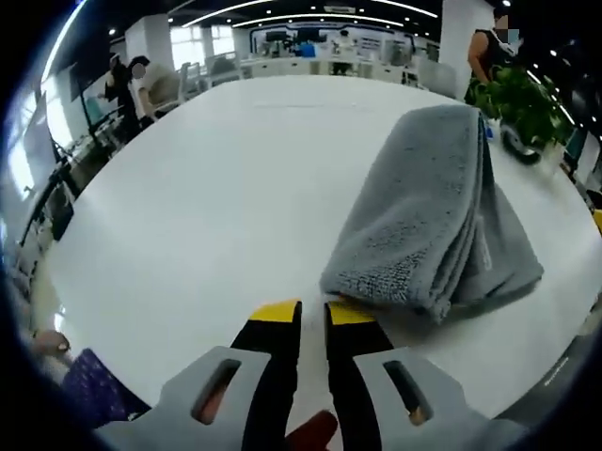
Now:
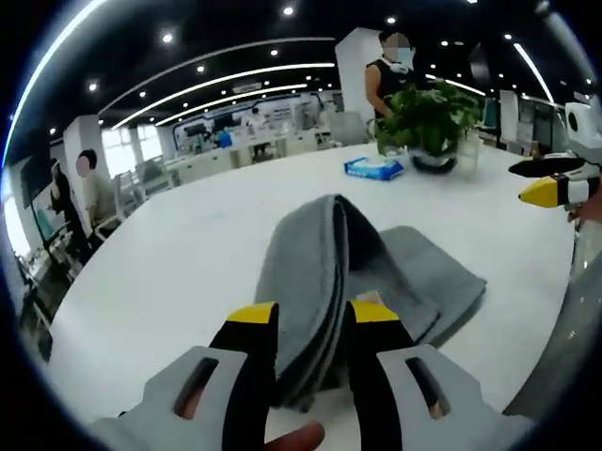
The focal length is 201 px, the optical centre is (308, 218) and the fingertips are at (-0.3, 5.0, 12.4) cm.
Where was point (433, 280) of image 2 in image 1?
[515, 240]
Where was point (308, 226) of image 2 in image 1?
[449, 128]
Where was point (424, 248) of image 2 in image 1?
[510, 211]
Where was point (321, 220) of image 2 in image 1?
[465, 129]
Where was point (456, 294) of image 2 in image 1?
[525, 264]
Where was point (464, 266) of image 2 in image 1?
[531, 244]
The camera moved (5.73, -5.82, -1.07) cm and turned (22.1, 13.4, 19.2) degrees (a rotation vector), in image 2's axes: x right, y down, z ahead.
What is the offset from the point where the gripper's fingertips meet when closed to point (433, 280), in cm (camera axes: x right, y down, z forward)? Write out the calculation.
Match in image 1: (515, 240)
Lens distortion: too large to triangulate
Depth by eye ≈ 18.8 cm
Right of the camera ≈ 14.3 cm
Down from the camera ≈ 7.0 cm
Offset = (right, down, depth) − fingertips = (14.3, 7.0, 18.8) − (-0.3, 5.0, 12.4) = (14.6, 2.0, 6.4) cm
Between the fingers? no
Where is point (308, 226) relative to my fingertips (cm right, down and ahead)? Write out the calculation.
Match in image 1: (449, 128)
Lens distortion: too large to triangulate
Depth by eye ≈ 16.8 cm
Right of the camera = (x − centre x) × depth / focal length = (308 − 308) × 16.8 / 201 = 0.0 cm
Down from the camera = (y − centre y) × depth / focal length = (226 − 218) × 16.8 / 201 = 0.7 cm
Offset = (right, down, depth) − fingertips = (0.0, 0.7, 16.8) − (-0.3, 5.0, 12.4) = (0.3, -4.3, 4.4) cm
Between the fingers? no
